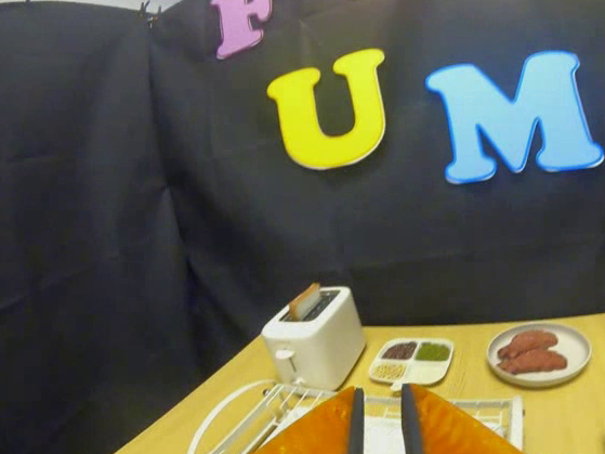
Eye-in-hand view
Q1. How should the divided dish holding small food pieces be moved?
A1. It should be kept level and moved slowly so that the loose contents do not spill or mix.

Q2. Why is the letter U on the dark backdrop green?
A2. The letter U on the backdrop is yellow, not green.

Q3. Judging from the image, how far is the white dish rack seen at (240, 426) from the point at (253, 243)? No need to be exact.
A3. 621 mm

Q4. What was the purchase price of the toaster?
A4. The purchase price of the toaster cannot be determined from the photo.

